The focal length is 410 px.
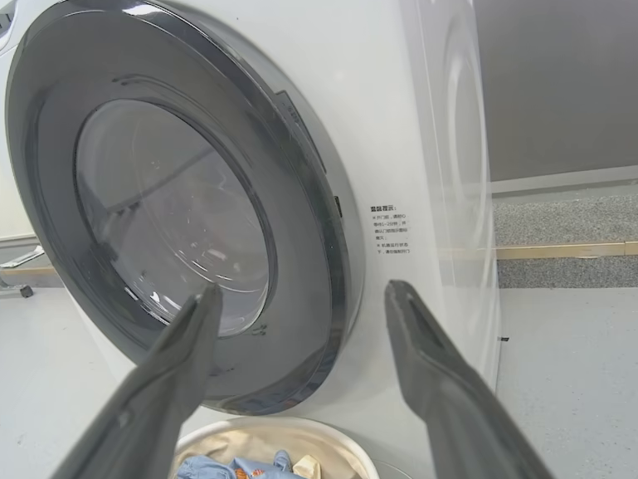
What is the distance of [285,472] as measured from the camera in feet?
1.487

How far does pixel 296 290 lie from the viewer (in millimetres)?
394

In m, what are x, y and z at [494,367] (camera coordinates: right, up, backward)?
(0.294, -0.216, -0.699)

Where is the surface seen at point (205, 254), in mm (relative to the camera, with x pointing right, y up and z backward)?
(-146, -19, -513)

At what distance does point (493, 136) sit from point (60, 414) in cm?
135.7

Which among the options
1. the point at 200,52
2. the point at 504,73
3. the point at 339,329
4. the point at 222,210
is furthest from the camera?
the point at 504,73

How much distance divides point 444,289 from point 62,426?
1.018m

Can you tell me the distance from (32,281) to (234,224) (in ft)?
6.197

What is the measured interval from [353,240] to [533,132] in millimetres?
948

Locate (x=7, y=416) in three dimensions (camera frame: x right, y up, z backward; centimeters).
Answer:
(-82.9, -47.0, -102.9)

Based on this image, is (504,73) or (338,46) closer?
(338,46)

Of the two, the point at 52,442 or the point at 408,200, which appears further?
the point at 52,442

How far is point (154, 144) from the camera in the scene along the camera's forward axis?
451mm

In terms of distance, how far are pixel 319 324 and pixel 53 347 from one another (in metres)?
1.323

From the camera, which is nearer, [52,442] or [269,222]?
[269,222]

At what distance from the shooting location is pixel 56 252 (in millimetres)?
544

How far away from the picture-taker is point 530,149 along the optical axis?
1.126 m

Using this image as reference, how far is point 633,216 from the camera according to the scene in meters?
0.942

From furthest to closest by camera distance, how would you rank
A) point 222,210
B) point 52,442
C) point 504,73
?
1. point 504,73
2. point 52,442
3. point 222,210

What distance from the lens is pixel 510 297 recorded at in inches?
38.13

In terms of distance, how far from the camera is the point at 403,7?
290 mm

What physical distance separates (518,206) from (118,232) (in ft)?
3.247

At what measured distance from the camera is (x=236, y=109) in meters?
0.322
